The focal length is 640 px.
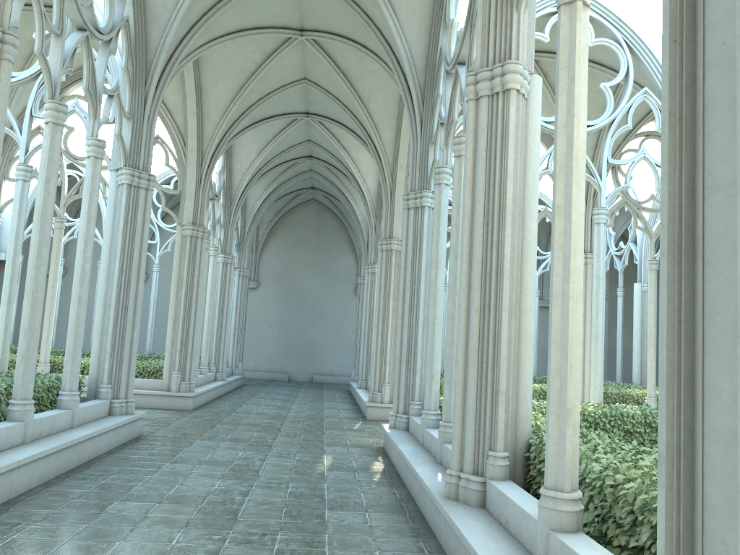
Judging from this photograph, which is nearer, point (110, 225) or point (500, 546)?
point (500, 546)

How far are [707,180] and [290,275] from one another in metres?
25.6

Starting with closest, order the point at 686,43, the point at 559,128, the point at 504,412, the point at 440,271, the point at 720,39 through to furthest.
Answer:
the point at 720,39
the point at 686,43
the point at 559,128
the point at 504,412
the point at 440,271

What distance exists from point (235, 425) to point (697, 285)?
10.8 metres

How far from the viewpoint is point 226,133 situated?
48.8 feet

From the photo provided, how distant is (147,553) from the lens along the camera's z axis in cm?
461

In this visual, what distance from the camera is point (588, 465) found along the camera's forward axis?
14.1 feet

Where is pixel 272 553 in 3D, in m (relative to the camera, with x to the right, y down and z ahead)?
(-0.73, 2.06, 4.79)

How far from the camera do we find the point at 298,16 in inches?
484

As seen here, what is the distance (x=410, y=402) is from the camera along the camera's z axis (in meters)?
9.73

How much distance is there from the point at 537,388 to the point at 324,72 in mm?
8761

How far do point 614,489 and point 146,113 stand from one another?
8.79 meters

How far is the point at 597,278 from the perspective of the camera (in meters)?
10.4

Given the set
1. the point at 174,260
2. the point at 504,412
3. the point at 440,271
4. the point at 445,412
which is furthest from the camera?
the point at 174,260

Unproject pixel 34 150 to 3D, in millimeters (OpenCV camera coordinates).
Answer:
(-5195, -1963, 9918)

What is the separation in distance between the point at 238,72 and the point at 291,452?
8.39 m

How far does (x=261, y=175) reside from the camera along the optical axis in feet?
66.2

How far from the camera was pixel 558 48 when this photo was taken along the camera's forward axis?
4.10m

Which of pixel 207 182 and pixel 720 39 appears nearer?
pixel 720 39

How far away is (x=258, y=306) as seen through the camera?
88.8 ft

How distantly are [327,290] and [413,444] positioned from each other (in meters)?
19.3

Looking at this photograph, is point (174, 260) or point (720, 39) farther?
point (174, 260)

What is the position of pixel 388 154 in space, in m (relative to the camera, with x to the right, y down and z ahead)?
(0.42, -2.84, 14.75)
